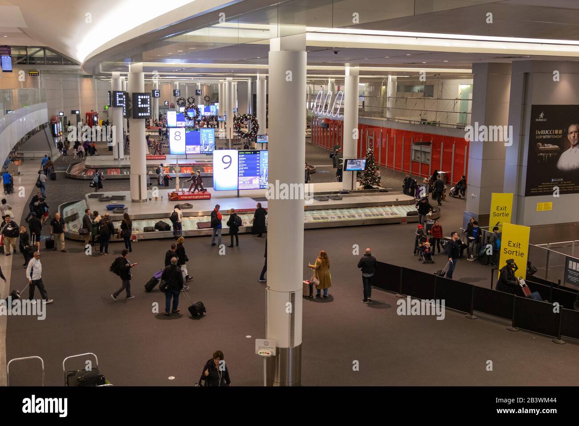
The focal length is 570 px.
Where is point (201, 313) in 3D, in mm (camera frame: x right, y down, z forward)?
(-1887, 2134, 12242)

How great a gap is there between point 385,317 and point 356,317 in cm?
63

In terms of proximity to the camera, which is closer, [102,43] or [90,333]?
[90,333]

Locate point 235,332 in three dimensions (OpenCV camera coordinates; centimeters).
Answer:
(-107, 239, 1145)

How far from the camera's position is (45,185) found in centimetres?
3048

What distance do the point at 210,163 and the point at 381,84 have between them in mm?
15342

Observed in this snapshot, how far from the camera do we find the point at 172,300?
13289 millimetres

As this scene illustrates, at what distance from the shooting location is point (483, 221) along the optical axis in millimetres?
20391

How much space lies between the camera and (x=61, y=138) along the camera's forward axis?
49.2 meters

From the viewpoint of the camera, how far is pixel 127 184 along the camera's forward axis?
31828mm

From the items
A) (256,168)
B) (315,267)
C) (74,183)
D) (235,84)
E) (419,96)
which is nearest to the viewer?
(315,267)

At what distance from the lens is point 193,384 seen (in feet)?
30.4

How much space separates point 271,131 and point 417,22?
2.81 metres

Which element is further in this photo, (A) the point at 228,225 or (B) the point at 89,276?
(A) the point at 228,225

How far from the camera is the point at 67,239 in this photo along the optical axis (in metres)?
19.5

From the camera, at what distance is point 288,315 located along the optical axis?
28.8 feet

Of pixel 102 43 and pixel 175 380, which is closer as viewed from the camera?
pixel 175 380

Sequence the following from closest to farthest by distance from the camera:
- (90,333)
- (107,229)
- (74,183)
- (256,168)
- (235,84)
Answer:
(90,333) < (107,229) < (256,168) < (74,183) < (235,84)

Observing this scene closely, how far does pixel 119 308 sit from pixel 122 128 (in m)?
28.9

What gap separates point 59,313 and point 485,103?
589 inches

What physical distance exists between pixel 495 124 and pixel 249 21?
570 inches

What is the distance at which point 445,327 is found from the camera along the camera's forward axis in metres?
12.0

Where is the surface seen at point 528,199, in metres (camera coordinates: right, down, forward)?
(7.74, -0.42, 18.53)
